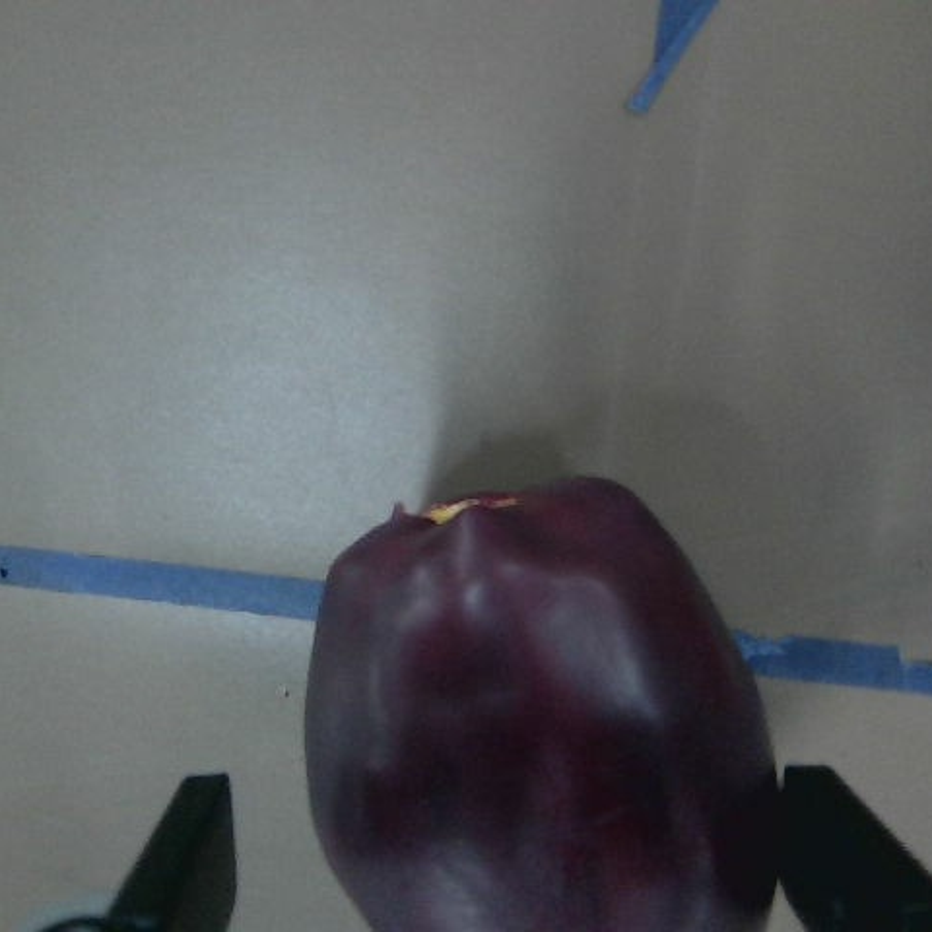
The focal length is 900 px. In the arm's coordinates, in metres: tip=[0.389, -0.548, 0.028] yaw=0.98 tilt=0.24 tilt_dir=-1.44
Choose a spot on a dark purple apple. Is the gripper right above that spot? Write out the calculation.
Dark purple apple: at (540, 748)
Where the gripper would land: (519, 694)
Gap right in the picture ≈ 0.009 m
Gap up in the picture ≈ 0.028 m, ignoring height (the point only appears below the landing spot because of the viewpoint)
Picture right, in the arm's axes = (cos(yaw), sin(yaw)) = (cos(0.98), sin(0.98)) = (0.557, 0.830)
Picture up, in the arm's axes = (-sin(yaw), cos(yaw)) = (-0.830, 0.557)
Move = gap right × picture right + gap up × picture up = 0.009 × (0.557, 0.830) + 0.028 × (-0.830, 0.557) = (-0.018, 0.023) m
New position = tip + move = (0.389, -0.548) + (-0.018, 0.023) = (0.371, -0.525) m
Distance to move = √((-0.018)² + 0.023²) = 0.029 m
Lined up (within 0.02 m)? 0.029 ≥ 0.02, so no
